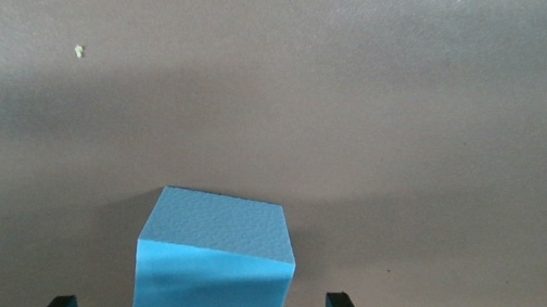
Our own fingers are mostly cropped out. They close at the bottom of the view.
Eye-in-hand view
side shift to align with the sky-blue block seen at (214, 255): right by 0.005 meters
